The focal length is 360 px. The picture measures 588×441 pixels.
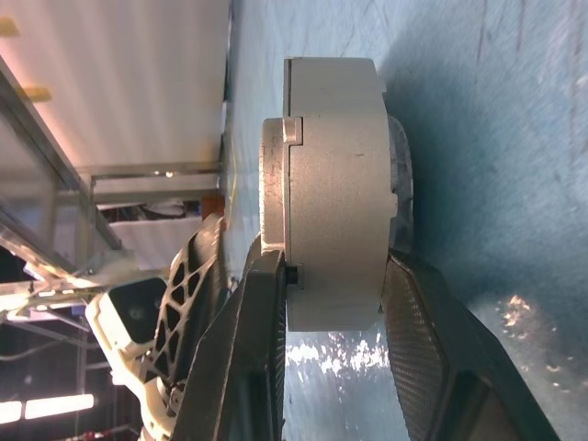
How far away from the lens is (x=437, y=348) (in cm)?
6.2

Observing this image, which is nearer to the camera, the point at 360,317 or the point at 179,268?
the point at 360,317

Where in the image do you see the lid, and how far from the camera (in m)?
[277,184], 0.090 m

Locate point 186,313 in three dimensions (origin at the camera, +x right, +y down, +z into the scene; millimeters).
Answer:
(-42, 36, 145)

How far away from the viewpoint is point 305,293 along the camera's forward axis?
0.09 metres

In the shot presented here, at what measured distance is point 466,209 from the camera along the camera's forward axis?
0.10 m

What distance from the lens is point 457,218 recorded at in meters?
0.10

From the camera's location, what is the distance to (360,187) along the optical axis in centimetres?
8.4

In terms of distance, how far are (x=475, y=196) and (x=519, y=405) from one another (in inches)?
2.24

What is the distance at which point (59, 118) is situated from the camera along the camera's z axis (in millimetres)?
814

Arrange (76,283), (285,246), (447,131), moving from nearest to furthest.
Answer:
(285,246), (447,131), (76,283)

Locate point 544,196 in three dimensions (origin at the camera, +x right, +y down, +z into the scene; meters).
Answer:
(0.056, -0.006, 0.079)

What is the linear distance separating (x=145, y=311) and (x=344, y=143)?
6.75 inches

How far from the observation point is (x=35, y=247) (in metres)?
0.65

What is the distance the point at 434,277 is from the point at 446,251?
39 millimetres

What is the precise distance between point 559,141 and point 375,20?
100 mm

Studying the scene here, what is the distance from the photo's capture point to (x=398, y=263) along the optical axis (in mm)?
83

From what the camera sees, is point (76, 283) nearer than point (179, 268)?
No
